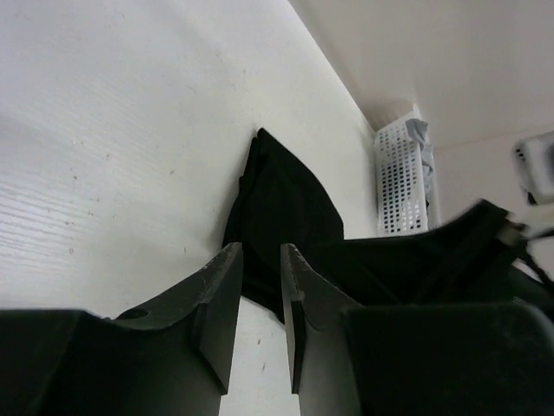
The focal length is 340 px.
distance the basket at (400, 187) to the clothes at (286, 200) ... 41.3 cm
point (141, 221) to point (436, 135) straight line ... 83.8 cm
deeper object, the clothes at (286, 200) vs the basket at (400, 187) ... the basket
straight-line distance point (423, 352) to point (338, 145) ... 60.0 cm
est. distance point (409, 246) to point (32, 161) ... 23.0 cm
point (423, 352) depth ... 3.1 cm
